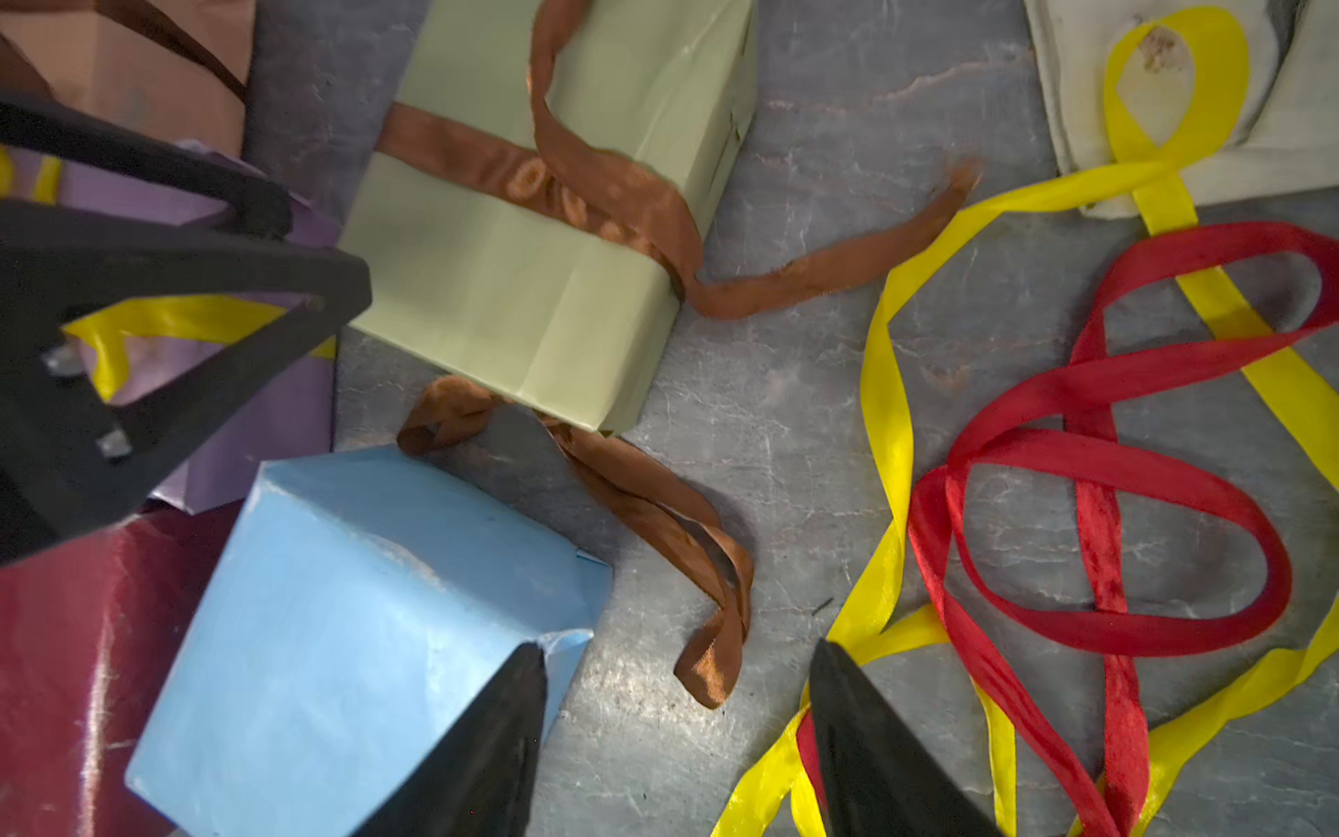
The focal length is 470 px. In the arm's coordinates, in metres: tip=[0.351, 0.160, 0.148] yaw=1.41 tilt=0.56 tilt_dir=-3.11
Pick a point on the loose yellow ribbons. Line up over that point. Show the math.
Loose yellow ribbons: at (886, 405)
Where the gripper would land: (708, 543)
Gap right in the image ~ 0.082 m
Gap up in the image ~ 0.062 m
Image right, in the arm's axes = (cos(yaw), sin(yaw)) = (cos(1.41), sin(1.41)) = (0.160, 0.987)
Image up, in the arm's axes = (-sin(yaw), cos(yaw)) = (-0.987, 0.160)
Move = gap right * image right + gap up * image up = 0.082 * (0.160, 0.987) + 0.062 * (-0.987, 0.160) = (-0.048, 0.091) m
Goal = tip + move = (0.351, 0.160) + (-0.048, 0.091) = (0.303, 0.251) m
Distance to move = sqrt((-0.048)**2 + 0.091**2) = 0.103 m
Lined up before the move (within 0.02 m)? 0.103 >= 0.02, so no
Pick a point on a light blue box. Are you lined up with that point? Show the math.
Light blue box: at (349, 616)
Where the gripper would land: (708, 543)
Gap right in the image ~ -0.126 m
Gap up in the image ~ -0.014 m
Image right, in the arm's axes = (cos(yaw), sin(yaw)) = (cos(1.41), sin(1.41)) = (0.160, 0.987)
Image up, in the arm's axes = (-sin(yaw), cos(yaw)) = (-0.987, 0.160)
Move = gap right * image right + gap up * image up = -0.126 * (0.160, 0.987) + (-0.014) * (-0.987, 0.160) = (-0.006, -0.127) m
Goal = tip + move = (0.351, 0.160) + (-0.006, -0.127) = (0.345, 0.033) m
Distance to move = sqrt((-0.006)**2 + (-0.127)**2) = 0.127 m
Lined up (within 0.02 m)? 0.127 >= 0.02, so no
